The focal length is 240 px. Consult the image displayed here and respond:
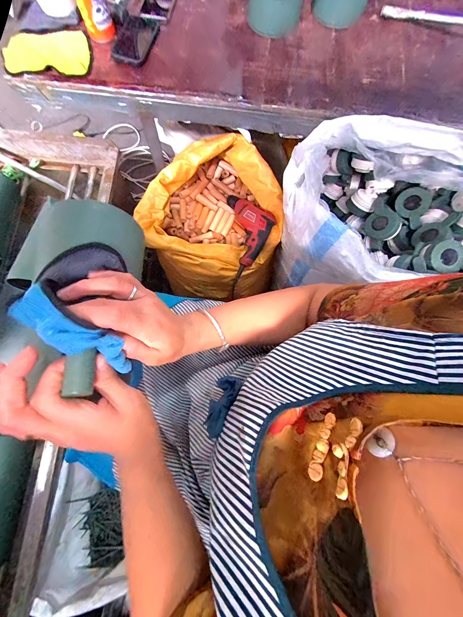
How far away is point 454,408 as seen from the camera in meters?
0.17

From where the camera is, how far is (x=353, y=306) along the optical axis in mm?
290

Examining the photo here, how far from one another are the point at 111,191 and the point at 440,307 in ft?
2.48

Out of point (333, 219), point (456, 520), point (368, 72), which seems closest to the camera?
point (456, 520)

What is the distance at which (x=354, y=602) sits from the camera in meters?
0.14

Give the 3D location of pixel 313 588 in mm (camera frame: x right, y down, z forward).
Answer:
(46, 162, 155)

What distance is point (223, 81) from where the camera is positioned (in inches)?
21.28

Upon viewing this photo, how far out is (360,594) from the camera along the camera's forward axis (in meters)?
0.14

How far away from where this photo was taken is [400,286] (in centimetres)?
26.1

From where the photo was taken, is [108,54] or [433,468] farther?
[108,54]

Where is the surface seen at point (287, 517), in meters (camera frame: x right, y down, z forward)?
(0.041, 0.157, 0.197)

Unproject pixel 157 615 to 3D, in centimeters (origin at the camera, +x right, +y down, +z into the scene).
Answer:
(-7.2, 28.9, 24.6)

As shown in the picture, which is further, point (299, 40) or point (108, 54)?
point (299, 40)

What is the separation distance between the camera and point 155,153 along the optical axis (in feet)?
2.31

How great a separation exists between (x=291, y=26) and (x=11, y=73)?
2.329 feet

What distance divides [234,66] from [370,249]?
593 millimetres

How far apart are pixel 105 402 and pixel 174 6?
3.250 ft

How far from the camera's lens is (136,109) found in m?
0.58

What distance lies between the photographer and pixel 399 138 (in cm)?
51.9

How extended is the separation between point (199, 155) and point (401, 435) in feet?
2.61

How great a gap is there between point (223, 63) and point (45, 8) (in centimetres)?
47.8

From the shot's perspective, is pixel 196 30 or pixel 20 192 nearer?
pixel 196 30

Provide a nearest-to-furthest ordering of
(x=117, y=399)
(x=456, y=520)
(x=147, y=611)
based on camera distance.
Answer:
(x=456, y=520), (x=117, y=399), (x=147, y=611)
